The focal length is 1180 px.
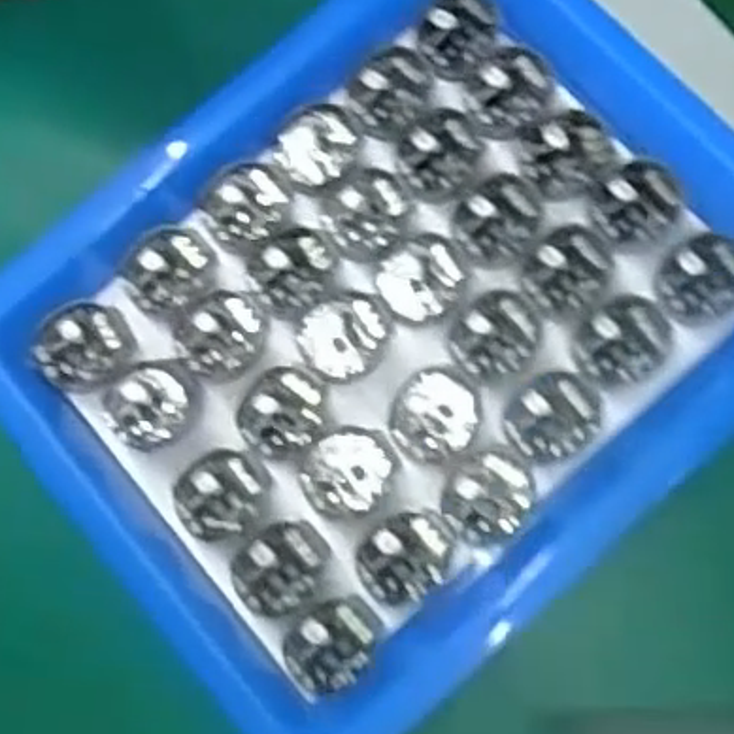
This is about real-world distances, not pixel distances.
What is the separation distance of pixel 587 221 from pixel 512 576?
0.107 metres

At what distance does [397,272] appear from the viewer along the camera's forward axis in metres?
0.355

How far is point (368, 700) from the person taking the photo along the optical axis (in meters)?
0.328

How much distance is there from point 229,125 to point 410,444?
0.368 ft

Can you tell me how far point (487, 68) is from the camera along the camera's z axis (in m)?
0.365

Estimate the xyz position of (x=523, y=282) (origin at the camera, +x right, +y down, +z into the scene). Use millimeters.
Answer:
(47, -26, 355)

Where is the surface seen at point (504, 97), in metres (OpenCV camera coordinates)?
(0.043, -0.084, 0.363)

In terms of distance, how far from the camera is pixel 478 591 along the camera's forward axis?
1.101ft

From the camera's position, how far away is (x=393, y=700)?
0.328 meters

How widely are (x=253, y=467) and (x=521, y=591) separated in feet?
0.274

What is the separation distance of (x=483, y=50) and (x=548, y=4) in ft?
0.079

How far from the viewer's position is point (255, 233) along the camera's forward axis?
360 millimetres

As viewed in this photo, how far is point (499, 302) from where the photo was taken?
1.153ft

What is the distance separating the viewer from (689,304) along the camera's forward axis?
353 mm

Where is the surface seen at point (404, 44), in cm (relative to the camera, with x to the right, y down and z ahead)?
(1.2, -10.2, 36.7)

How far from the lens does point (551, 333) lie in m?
0.350

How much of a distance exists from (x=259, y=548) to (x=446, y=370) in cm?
7.5

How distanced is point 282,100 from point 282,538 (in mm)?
133
